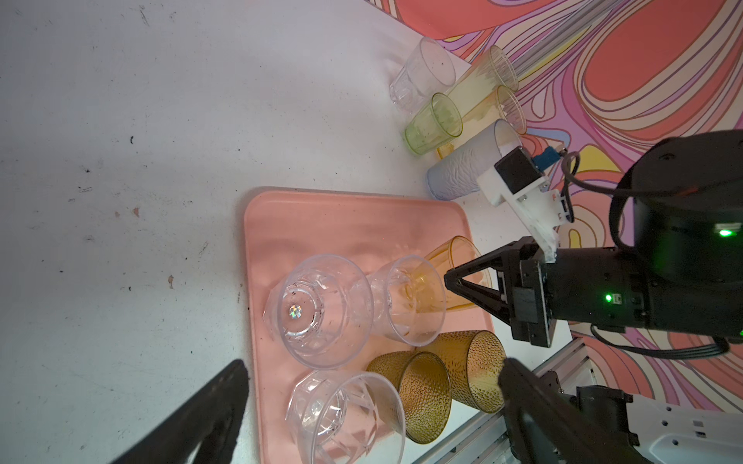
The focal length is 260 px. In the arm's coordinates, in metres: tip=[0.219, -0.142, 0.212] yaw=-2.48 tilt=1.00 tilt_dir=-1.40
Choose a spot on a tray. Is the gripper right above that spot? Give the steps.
Tray: at (370, 229)
Spot straight below the gripper: (250, 350)
Gap right in the picture ~ 0.133 m
Gap up in the picture ~ 0.138 m
Picture right, in the arm's axes = (cos(yaw), sin(yaw)) = (cos(-2.48), sin(-2.48)) = (-0.789, -0.614)
Picture up, in the arm's axes = (-sin(yaw), cos(yaw)) = (0.614, -0.789)
Move = gap right * picture right + gap up * picture up = 0.133 * (-0.789, -0.614) + 0.138 * (0.614, -0.789) = (-0.020, -0.191) m
Target = tip + move = (0.219, -0.142) + (-0.020, -0.191) = (0.199, -0.333) m
Length of the move = sqrt((-0.020)**2 + (-0.191)**2) = 0.192 m
Lined up (within 0.02 m)? 0.192 >= 0.02, so no
